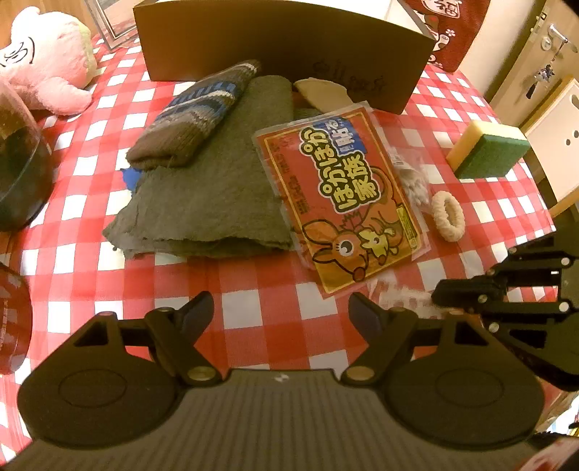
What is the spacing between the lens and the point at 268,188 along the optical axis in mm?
210

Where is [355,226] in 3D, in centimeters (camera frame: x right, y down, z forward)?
(5.8, -0.3, 20.8)

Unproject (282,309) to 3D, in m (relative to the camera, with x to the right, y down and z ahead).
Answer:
(0.000, 0.058, 0.192)

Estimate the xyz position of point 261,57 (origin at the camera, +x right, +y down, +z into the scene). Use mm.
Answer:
(-23, -199, 264)

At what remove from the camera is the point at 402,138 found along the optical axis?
0.941ft

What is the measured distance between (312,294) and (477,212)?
0.22 m

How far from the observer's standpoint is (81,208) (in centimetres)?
21.5

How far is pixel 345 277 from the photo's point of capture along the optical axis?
20.3 cm

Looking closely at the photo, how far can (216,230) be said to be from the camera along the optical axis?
18.8 centimetres

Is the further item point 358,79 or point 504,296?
point 358,79

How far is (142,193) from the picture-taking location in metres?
0.19

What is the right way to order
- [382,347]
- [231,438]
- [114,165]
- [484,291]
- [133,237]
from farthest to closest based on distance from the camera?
[114,165]
[133,237]
[484,291]
[382,347]
[231,438]

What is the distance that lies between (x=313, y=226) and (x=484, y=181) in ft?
0.83

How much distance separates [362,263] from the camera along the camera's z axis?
0.20 metres

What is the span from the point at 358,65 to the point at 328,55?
3.6 centimetres

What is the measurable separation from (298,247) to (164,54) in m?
0.29

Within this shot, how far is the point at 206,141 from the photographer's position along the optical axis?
0.708ft

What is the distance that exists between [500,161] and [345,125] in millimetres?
216

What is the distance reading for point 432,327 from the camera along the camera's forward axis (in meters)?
0.08

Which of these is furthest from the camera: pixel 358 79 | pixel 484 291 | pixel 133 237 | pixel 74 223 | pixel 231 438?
pixel 358 79

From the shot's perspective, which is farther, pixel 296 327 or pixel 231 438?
pixel 296 327

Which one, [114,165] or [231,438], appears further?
[114,165]

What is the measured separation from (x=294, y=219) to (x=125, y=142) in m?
0.21
